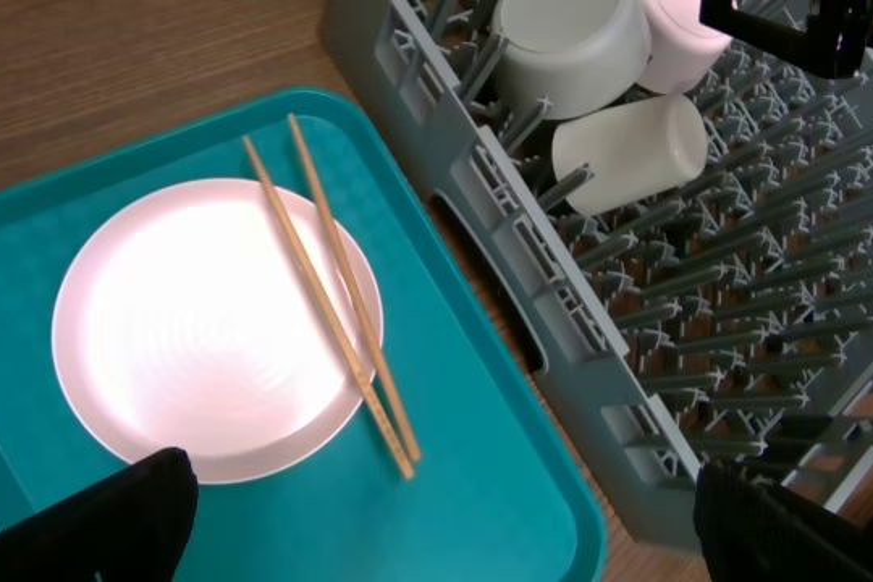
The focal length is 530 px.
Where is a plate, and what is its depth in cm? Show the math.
Pixel: (199, 366)
Edge pixels: (123, 209), (252, 477)
Size in the image = √((252 - 123)² + (477 - 209)²) = 297 px
True size ≈ 17.8 cm
Distance from the camera = focal length × true size / size in the image = 530 × 17.8 / 297 = 31.8 cm
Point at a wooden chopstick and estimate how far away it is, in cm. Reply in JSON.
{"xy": [296, 248], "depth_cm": 33.8}
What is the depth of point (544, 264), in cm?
33.1
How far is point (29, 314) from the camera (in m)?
0.304
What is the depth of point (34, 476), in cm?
28.9
